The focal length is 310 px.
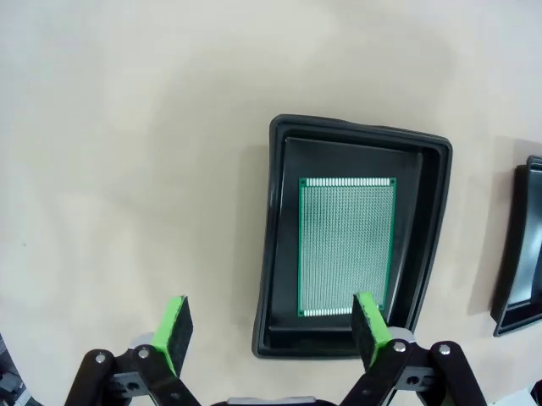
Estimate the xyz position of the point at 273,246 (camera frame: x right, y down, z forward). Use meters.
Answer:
(0.002, 0.029, 0.221)

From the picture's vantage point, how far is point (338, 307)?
25.6 centimetres

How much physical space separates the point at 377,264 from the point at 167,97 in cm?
22.1

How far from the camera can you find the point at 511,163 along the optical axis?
0.765ft

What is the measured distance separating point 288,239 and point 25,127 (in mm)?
270

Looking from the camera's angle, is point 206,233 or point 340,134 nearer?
point 340,134

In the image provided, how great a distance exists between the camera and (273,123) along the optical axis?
7.65 inches

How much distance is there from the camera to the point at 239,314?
257 millimetres

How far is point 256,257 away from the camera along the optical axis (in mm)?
246

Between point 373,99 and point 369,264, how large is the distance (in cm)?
13.7

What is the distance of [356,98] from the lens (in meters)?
0.221

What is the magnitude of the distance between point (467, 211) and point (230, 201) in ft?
0.700

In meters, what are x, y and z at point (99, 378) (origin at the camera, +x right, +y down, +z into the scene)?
(-0.058, 0.058, 0.080)

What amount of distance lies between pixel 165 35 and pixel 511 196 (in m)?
0.352

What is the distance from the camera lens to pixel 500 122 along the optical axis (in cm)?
22.5

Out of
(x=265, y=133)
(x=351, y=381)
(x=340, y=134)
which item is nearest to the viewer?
(x=340, y=134)

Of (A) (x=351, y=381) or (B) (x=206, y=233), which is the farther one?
(A) (x=351, y=381)

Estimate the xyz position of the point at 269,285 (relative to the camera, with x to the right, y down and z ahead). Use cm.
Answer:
(-0.1, 5.8, 22.0)

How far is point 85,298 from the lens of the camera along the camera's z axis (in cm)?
25.3

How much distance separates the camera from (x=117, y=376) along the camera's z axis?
0.084 metres

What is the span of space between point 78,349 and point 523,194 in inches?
19.27

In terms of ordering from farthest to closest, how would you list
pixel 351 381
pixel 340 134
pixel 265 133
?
1. pixel 351 381
2. pixel 265 133
3. pixel 340 134
